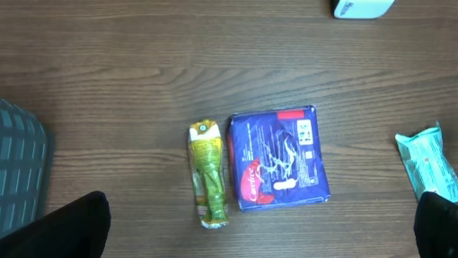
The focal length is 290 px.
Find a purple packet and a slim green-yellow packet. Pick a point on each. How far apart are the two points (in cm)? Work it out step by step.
Purple packet: at (277, 158), depth ≈ 38.0 cm
Slim green-yellow packet: at (208, 174), depth ≈ 36.9 cm
Offset across the image ≈ 8.9 cm
Depth offset = 38.0 − 36.9 = 1.1 cm
Distance = √(offset across the image² + depth offset²) = √(8.9² + 1.1²) = 9.0 cm
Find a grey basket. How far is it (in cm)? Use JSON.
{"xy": [4, 176], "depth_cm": 30.5}
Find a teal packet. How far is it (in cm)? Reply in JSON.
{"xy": [428, 165], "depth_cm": 42.5}
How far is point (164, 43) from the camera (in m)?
0.455
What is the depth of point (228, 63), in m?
0.460
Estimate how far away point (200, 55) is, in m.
0.457
